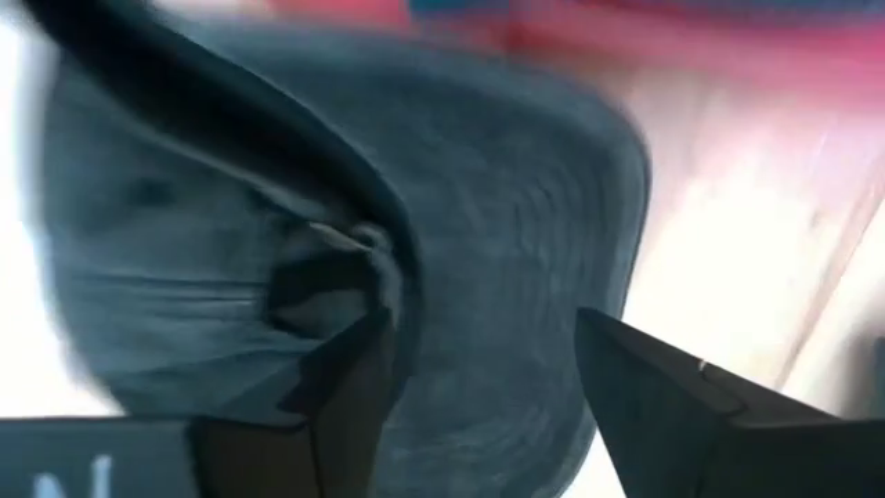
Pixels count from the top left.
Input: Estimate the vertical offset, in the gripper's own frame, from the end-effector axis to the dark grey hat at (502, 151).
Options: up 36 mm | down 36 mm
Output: up 36 mm
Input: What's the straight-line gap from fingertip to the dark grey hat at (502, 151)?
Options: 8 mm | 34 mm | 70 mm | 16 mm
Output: 70 mm
